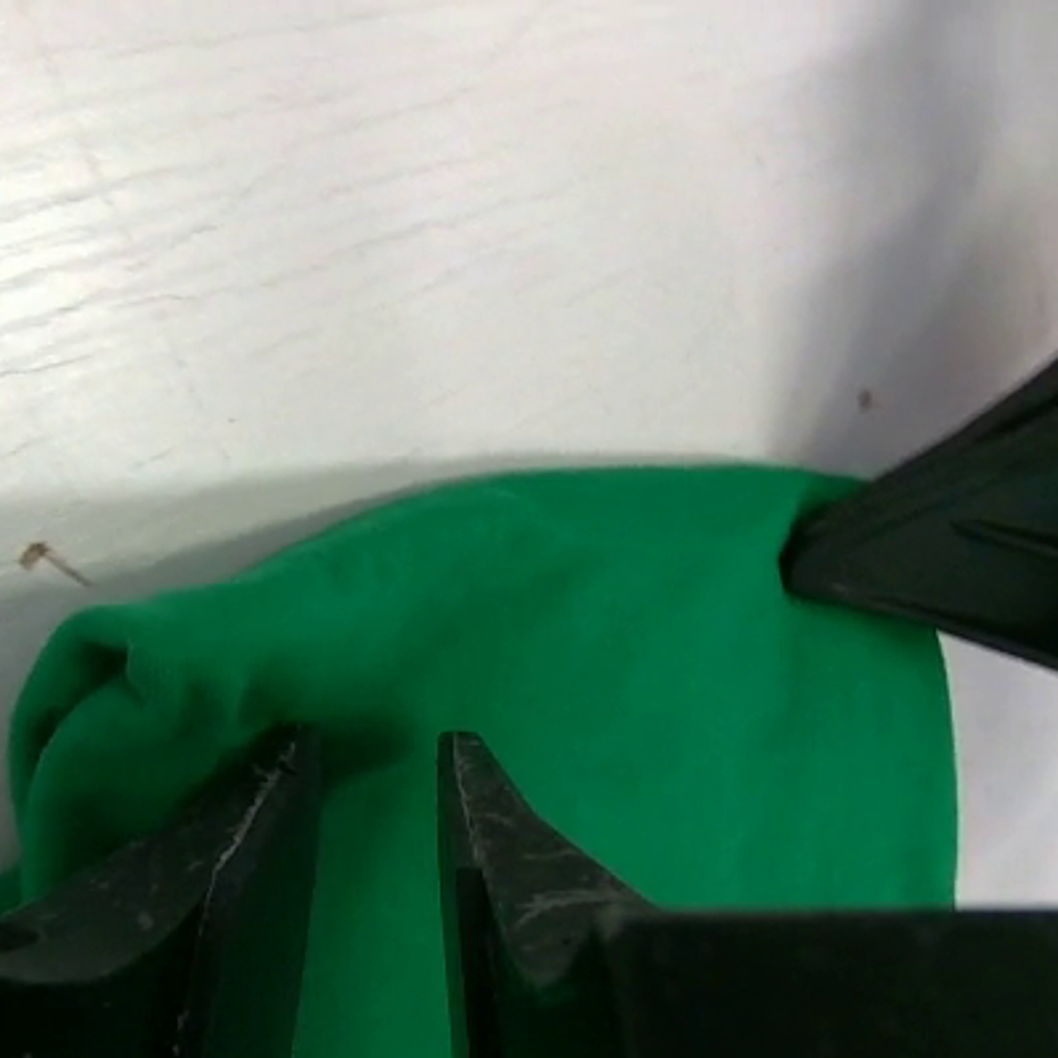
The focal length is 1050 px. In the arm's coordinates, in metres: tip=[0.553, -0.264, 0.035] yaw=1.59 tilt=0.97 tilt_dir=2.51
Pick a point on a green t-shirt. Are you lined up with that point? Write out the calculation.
Green t-shirt: pixel (693, 733)
Going straight down, the gripper lands at: (354, 747)
Gap right in the picture ≈ 0.084 m
Gap up in the picture ≈ -0.013 m
Picture right, in the arm's axes = (cos(yaw), sin(yaw)) = (cos(1.59), sin(1.59)) = (-0.019, 1.000)
Picture up, in the arm's axes = (-sin(yaw), cos(yaw)) = (-1.000, -0.019)
Move = gap right * picture right + gap up * picture up = 0.084 * (-0.019, 1.000) + (-0.013) * (-1.000, -0.019) = (0.011, 0.084) m
New position = tip + move = (0.553, -0.264) + (0.011, 0.084) = (0.564, -0.180) m
Distance to move = sqrt(0.011^2 + 0.084^2) = 0.085 m
Lined up (within 0.02 m)? 0.085 >= 0.02, so no
